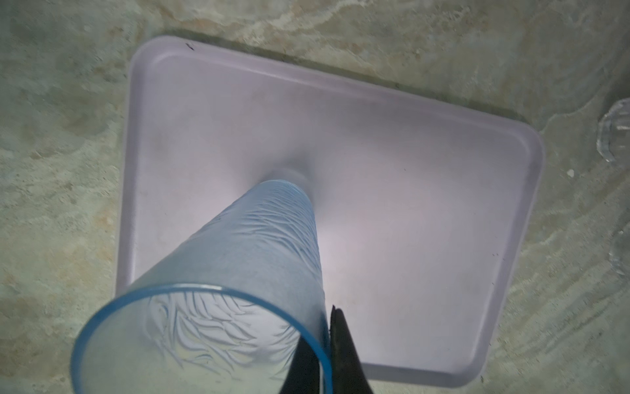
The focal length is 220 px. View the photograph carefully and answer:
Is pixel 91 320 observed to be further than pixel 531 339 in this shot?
No

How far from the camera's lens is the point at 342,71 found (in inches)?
8.00

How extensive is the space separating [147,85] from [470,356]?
0.418 metres

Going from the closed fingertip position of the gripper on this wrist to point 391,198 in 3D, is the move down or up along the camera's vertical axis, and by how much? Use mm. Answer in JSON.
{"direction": "up", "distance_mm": 46}

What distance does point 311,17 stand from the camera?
195 millimetres

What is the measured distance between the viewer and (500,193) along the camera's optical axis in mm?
227

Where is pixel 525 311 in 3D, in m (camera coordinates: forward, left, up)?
(0.250, -0.228, -0.125)

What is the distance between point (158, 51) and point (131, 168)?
9.9 centimetres

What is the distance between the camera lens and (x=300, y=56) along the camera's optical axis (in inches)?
7.83

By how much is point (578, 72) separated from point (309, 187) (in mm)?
286

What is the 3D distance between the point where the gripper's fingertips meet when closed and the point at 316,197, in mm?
129

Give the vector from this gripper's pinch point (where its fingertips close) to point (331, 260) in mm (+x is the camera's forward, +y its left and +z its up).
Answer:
(129, -10, -13)

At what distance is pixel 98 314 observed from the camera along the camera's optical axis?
2.33 inches

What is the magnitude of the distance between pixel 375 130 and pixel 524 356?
0.991 feet

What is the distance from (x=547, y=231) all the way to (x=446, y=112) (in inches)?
6.64

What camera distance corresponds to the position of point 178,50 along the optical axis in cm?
19.0

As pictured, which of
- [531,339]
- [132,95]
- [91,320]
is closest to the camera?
[91,320]

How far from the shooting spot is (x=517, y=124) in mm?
219

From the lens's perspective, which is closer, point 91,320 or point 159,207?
point 91,320

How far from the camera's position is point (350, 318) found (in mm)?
233

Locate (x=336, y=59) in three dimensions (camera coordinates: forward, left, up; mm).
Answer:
(201, -13, 114)

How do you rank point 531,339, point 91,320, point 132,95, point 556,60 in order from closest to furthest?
point 91,320
point 132,95
point 556,60
point 531,339

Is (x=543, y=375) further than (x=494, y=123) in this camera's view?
Yes

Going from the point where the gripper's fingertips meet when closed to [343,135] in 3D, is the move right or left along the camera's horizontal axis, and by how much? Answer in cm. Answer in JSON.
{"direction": "right", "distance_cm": 2.0}

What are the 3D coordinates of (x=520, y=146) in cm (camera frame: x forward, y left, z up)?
(22.3, -19.8, 4.4)

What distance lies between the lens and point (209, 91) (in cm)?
19.5

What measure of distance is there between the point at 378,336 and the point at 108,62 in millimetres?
350
